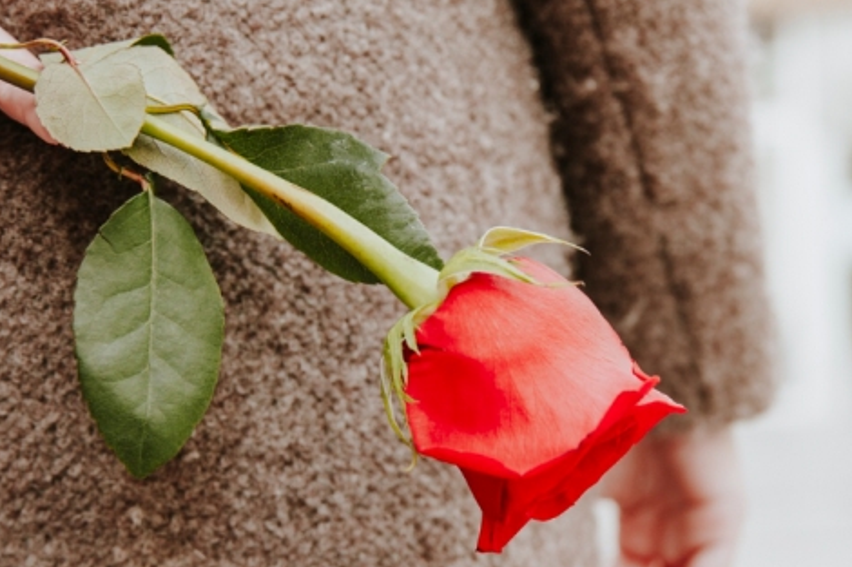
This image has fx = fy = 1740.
Sanity check: how long is the green leaf at <147, 334> really?
Answer: 7.4 centimeters
Width of the green leaf at <147, 334> please.
Answer: 3.8 centimeters
How wide do my fingers need to spread to hold the red rose at <526, 397>?
Answer: 6.1 centimeters
